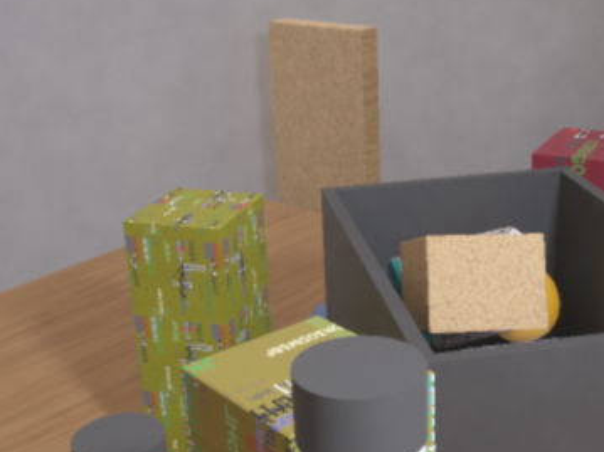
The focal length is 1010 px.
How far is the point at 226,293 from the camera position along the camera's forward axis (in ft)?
2.22

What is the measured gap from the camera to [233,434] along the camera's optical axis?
393 millimetres

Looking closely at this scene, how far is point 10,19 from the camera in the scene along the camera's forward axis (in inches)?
103.18

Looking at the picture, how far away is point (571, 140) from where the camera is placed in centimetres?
90.1

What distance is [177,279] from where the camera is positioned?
2.235ft

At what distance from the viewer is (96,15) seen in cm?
273.8

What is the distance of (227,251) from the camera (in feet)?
2.21

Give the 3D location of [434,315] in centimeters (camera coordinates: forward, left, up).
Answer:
(58.9, -7.8, -5.2)

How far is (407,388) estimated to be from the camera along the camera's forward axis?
0.21 m

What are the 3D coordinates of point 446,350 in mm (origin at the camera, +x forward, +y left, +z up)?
(829, -119, -103)
